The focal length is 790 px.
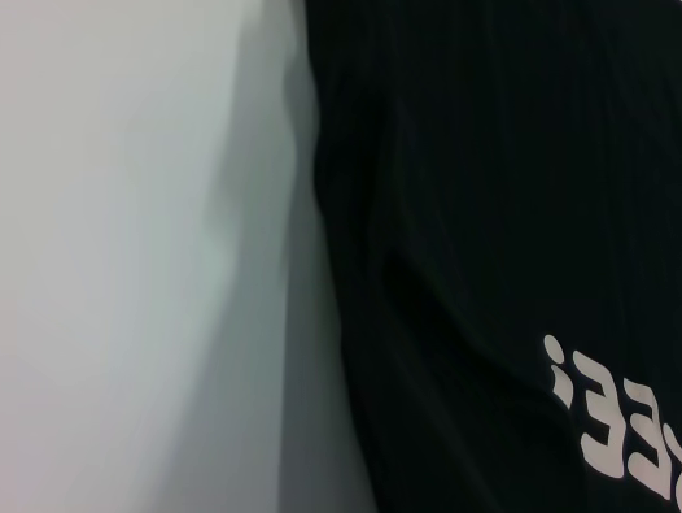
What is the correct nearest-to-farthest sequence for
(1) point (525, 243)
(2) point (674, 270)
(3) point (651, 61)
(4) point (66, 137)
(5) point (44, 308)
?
(5) point (44, 308), (4) point (66, 137), (1) point (525, 243), (2) point (674, 270), (3) point (651, 61)

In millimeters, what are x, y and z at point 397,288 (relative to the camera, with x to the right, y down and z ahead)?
(18, 10, 245)

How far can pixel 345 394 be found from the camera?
9.48 inches

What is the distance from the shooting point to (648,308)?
42.2 cm

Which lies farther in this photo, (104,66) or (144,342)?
(104,66)

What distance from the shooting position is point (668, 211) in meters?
0.495

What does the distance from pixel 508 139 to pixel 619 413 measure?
135 millimetres

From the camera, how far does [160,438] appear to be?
19.0cm

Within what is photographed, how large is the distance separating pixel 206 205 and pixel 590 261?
23.0 cm

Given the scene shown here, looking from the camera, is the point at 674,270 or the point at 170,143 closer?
the point at 170,143

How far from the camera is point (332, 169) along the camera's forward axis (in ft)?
0.856

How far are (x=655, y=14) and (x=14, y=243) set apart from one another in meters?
0.575

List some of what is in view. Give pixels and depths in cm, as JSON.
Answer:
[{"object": "shirt", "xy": [519, 227], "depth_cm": 35.3}]

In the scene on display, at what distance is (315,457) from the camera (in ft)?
0.730

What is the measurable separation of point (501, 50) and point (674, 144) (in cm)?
20.6

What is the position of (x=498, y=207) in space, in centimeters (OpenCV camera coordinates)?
(6.9, -2.1, 34.5)

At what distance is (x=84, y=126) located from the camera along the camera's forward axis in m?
0.211

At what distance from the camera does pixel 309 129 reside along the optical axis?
0.282 meters
